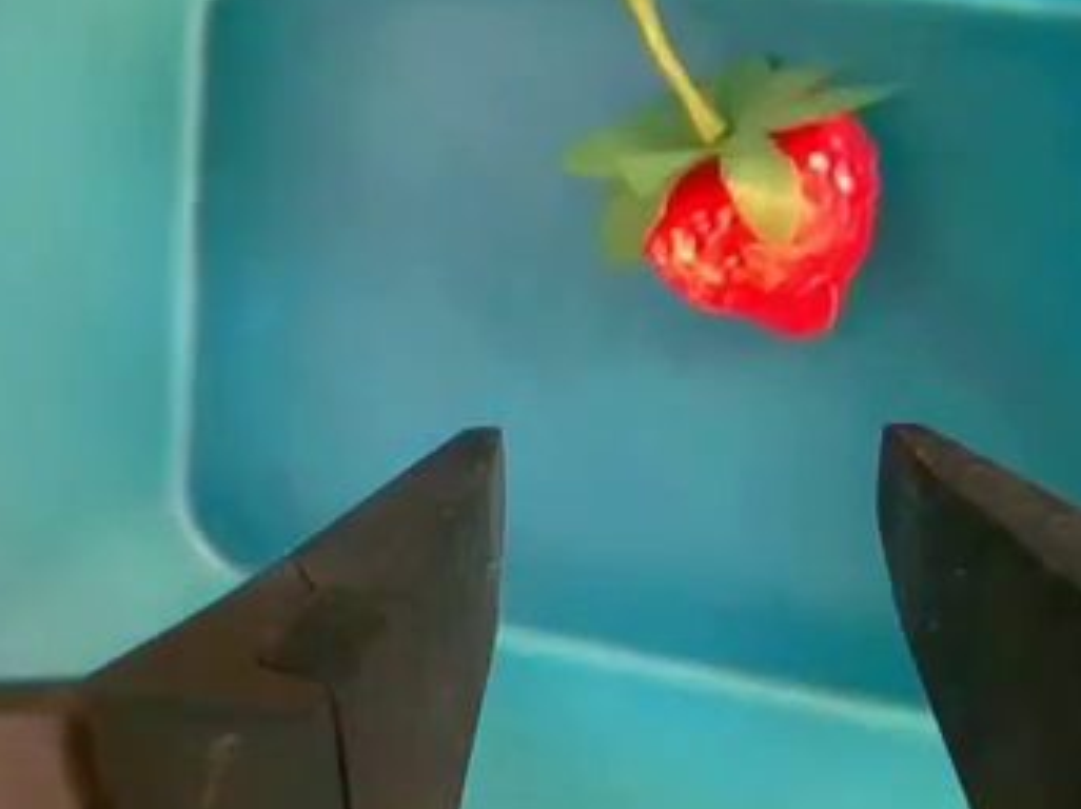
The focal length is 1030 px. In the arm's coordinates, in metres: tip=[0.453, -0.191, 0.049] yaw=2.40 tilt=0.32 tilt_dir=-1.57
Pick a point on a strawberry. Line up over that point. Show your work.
Strawberry: pixel (757, 216)
Going straight down, the gripper lands at: (746, 373)
Offset right in the picture ≈ 0.003 m
Offset up in the picture ≈ 0.026 m
Picture right, in the arm's axes = (cos(yaw), sin(yaw)) = (cos(2.40), sin(2.40)) = (-0.737, 0.675)
Picture up, in the arm's axes = (-sin(yaw), cos(yaw)) = (-0.675, -0.737)
Move = offset right * picture right + offset up * picture up = 0.003 * (-0.737, 0.675) + 0.026 * (-0.675, -0.737) = (-0.020, -0.017) m
New position = tip + move = (0.453, -0.191) + (-0.020, -0.017) = (0.433, -0.208) m
Distance to move = sqrt((-0.020)^2 + (-0.017)^2) = 0.026 m
Lined up before the move (within 0.02 m)? 0.026 >= 0.02, so no
